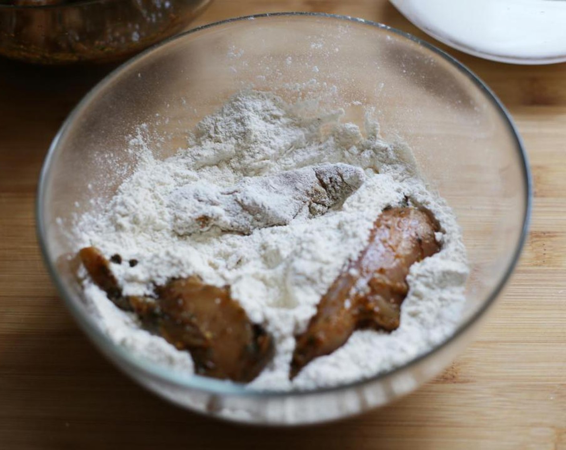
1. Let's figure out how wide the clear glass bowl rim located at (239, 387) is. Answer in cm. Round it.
Roughly 20cm.
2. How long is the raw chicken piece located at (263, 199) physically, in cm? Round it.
Roughly 10cm.
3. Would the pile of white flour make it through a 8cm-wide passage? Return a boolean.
False
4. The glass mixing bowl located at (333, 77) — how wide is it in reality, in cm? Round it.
Roughly 24cm.
